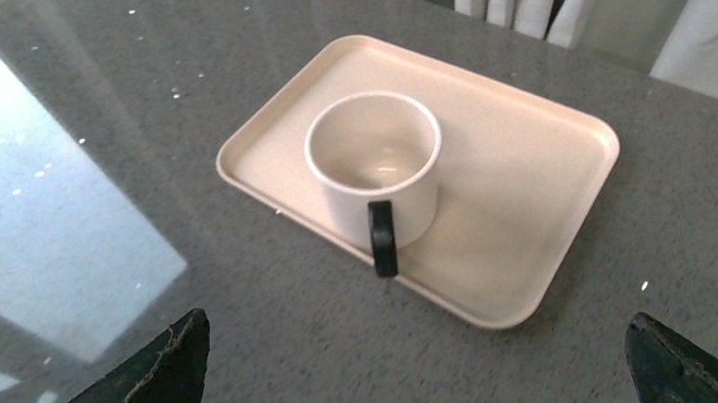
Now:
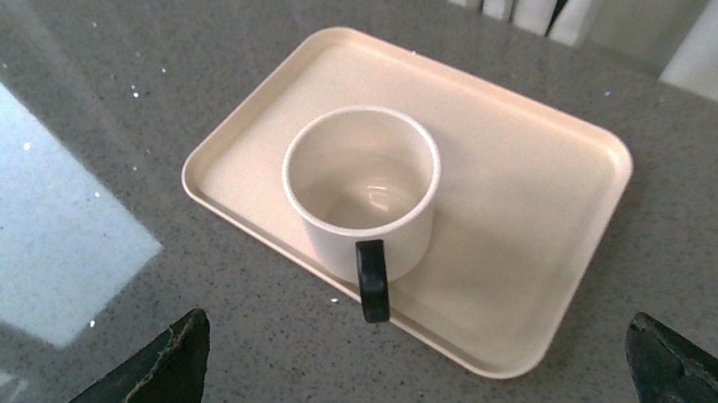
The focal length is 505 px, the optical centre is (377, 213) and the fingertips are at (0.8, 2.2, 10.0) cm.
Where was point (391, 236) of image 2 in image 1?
[398, 198]
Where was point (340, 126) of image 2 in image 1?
[356, 108]
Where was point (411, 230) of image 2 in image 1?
[417, 196]
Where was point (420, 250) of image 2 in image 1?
[426, 221]
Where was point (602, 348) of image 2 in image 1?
[590, 304]
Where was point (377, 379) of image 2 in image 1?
[387, 331]
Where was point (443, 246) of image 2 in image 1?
[447, 219]
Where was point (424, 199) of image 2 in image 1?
[428, 163]
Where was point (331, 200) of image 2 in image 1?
[347, 173]
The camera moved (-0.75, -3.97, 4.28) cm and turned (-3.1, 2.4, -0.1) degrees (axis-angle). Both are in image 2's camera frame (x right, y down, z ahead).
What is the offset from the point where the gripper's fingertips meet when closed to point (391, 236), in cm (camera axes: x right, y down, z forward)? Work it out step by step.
In image 1: (398, 198)
Lens distortion: small
Without the rotation = (398, 198) rotated by (3.1, -2.4, 0.1) degrees = (377, 171)
Shift in y = 171 - 236 = -65 px
Pixels from centre = 171 - 213 = -42 px
Depth = (focal length * move down - pixels from centre * move ahead) / shift = (505 * (-3.97) - (-42) * 4.28) / (-65) = (-2004.85 - (-179.76)) / (-65) = -1825.09 / (-65) = 28.1 cm
Right of the camera = (x - centre x) * depth / focal length = (391 - 377) * 28.1 / 505 = 0.8 cm
Down from the camera = (y - centre y) * depth / focal length = (236 - 213) * 28.1 / 505 = 1.3 cm
Offset = (right, down, depth) - fingertips = (0.8, 1.3, 28.1) - (0.8, 2.2, 10.0) = (0.0, -0.9, 18.1) cm
Would closing now pinch that exact spot? no
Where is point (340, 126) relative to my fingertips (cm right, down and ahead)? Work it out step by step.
In image 1: (356, 108)
Lens distortion: small
Without the rotation = (356, 108) rotated by (3.1, -2.4, 0.1) degrees = (335, 79)
Shift in y = 79 - 126 = -47 px
Pixels from centre = 79 - 213 = -134 px
Depth = (focal length * move down - pixels from centre * move ahead) / shift = (505 * (-3.97) - (-134) * 4.28) / (-47) = (-2004.85 - (-573.52)) / (-47) = -1431.33 / (-47) = 30.5 cm
Right of the camera = (x - centre x) * depth / focal length = (340 - 377) * 30.5 / 505 = -2.2 cm
Down from the camera = (y - centre y) * depth / focal length = (126 - 213) * 30.5 / 505 = -5.3 cm
Offset = (right, down, depth) - fingertips = (-2.2, -5.3, 30.5) - (0.8, 2.2, 10.0) = (-3.0, -7.5, 20.5) cm
Would closing now pinch that exact spot? no
